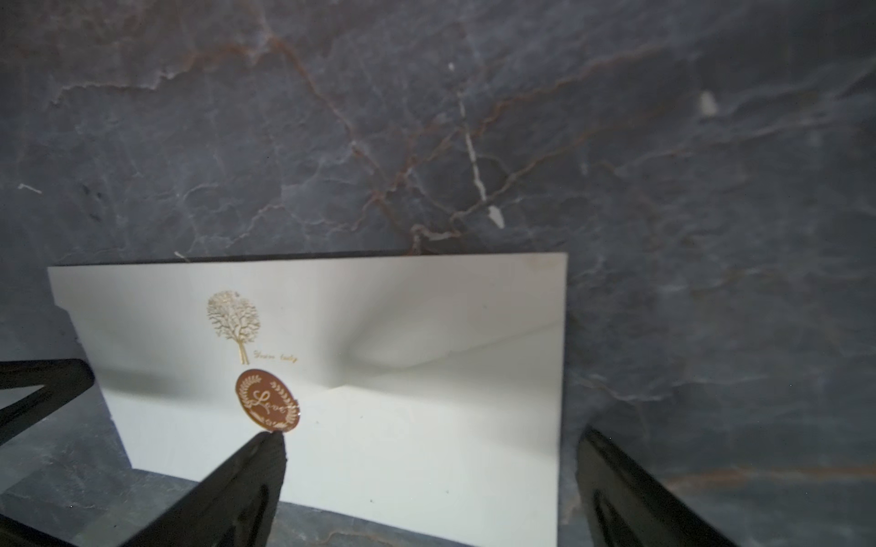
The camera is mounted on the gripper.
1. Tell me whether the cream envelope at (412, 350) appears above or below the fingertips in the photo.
The cream envelope at (412, 350) appears above the fingertips in the photo.
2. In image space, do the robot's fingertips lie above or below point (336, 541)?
In the image, the robot's fingertips are above point (336, 541).
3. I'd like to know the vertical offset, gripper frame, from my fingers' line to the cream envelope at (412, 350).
2.0 cm up in the tool frame.
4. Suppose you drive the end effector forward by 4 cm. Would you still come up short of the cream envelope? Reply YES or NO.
NO
